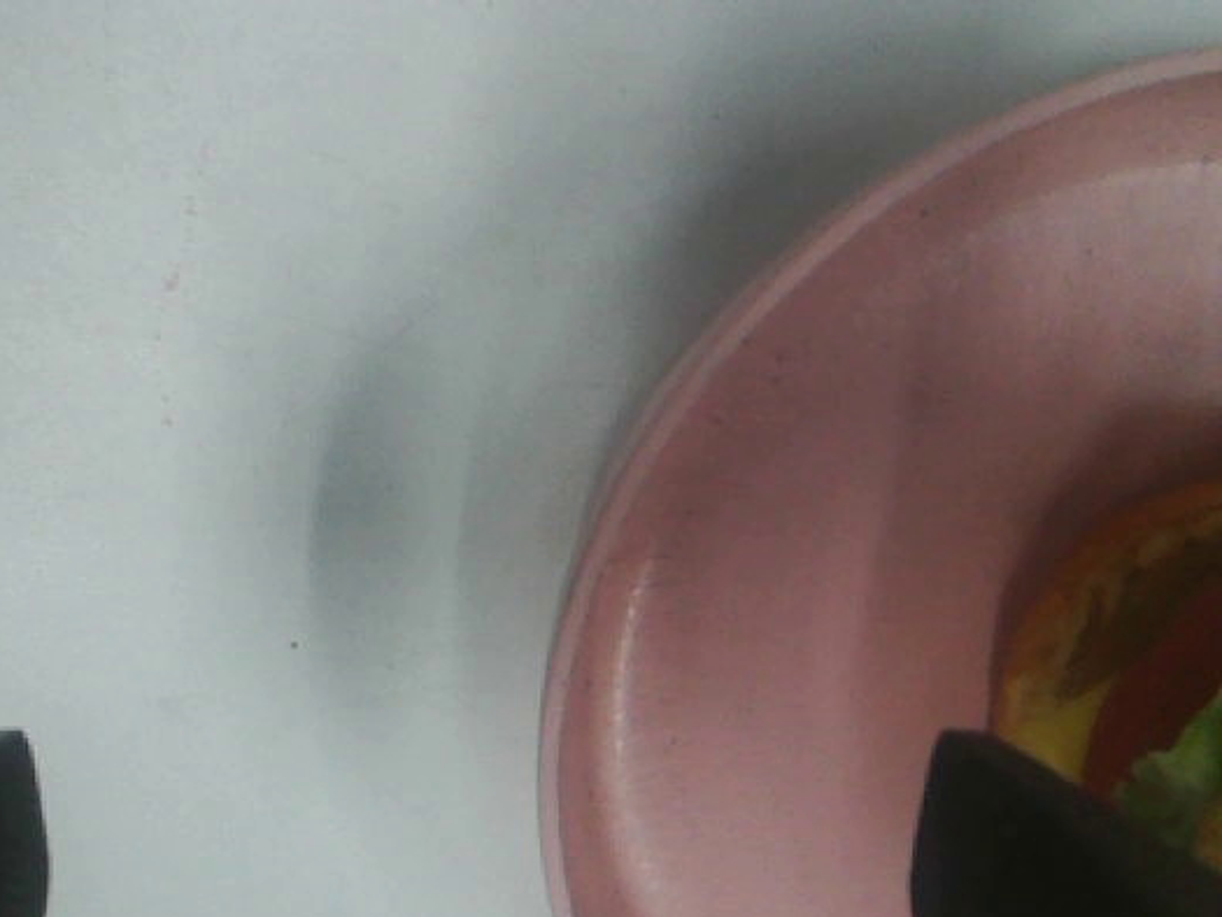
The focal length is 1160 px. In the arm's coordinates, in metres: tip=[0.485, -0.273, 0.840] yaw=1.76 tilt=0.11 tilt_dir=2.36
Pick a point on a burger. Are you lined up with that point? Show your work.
Burger: at (1127, 636)
Where the gripper would land: (425, 552)
Gap right in the picture ≈ 0.101 m
Gap up in the picture ≈ -0.001 m
Picture right, in the arm's axes = (cos(yaw), sin(yaw)) = (cos(1.76), sin(1.76)) = (-0.188, 0.982)
Picture up, in the arm's axes = (-sin(yaw), cos(yaw)) = (-0.982, -0.188)
Move = gap right · picture right + gap up · picture up = 0.101 · (-0.188, 0.982) + (-0.001) · (-0.982, -0.188) = (-0.018, 0.099) m
New position = tip + move = (0.485, -0.273) + (-0.018, 0.099) = (0.467, -0.174) m
Length of the move = √((-0.018)² + 0.099²) = 0.101 m
Lined up (within 0.02 m)? 0.101 ≥ 0.02, so no
